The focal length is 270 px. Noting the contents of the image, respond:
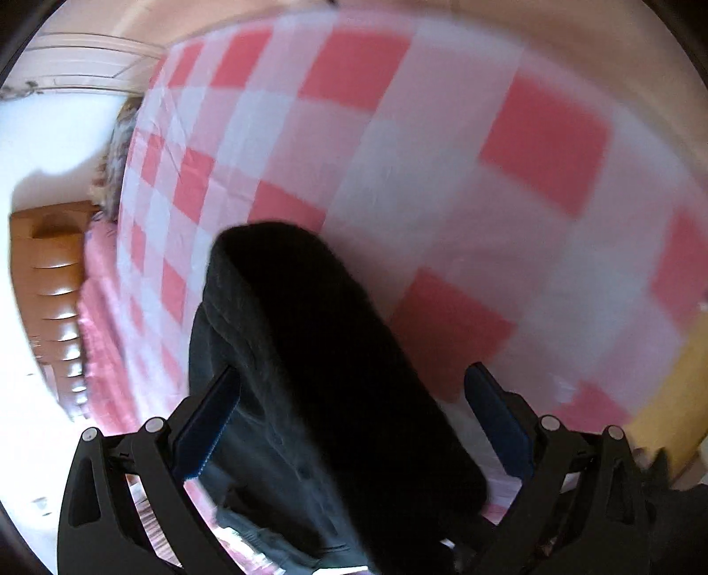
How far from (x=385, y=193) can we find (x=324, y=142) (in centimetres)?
4.3

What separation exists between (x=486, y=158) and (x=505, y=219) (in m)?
0.03

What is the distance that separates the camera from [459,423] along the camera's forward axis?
4.85 inches

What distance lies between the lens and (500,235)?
0.322 ft

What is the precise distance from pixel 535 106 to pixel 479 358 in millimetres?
116

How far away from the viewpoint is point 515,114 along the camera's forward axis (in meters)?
0.08

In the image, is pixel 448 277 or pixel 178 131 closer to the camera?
pixel 448 277

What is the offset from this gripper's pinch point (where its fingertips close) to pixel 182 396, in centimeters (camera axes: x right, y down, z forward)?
(-20.6, 9.4, 13.4)

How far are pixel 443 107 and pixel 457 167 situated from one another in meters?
0.03

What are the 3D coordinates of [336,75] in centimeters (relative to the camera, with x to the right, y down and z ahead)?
(-0.9, -11.2, 11.0)

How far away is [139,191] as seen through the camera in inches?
8.83

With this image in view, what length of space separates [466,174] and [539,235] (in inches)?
1.54

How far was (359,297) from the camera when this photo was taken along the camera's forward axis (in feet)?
0.40

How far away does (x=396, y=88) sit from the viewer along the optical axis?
10.0 centimetres

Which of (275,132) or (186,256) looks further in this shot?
(186,256)

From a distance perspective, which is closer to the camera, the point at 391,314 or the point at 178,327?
the point at 391,314

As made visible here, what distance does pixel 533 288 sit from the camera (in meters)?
0.10

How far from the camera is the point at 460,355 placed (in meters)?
0.12

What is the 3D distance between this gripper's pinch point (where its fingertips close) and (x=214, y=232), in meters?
0.13

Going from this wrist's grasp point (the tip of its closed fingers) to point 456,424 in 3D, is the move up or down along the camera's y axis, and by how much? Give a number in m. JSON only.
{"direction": "down", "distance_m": 0.035}

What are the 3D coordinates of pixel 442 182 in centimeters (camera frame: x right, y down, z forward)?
(3.7, -4.5, 10.4)

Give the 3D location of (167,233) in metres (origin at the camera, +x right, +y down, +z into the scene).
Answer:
(-0.168, -0.051, 0.203)

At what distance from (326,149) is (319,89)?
1.49 inches

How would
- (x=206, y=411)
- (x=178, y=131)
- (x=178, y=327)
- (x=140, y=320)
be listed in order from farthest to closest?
(x=140, y=320) → (x=178, y=327) → (x=178, y=131) → (x=206, y=411)

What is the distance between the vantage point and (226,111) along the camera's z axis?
14.6cm

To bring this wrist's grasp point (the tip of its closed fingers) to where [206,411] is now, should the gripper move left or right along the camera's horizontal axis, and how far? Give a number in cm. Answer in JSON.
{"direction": "left", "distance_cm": 4.9}

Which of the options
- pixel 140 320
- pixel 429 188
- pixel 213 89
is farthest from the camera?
pixel 140 320
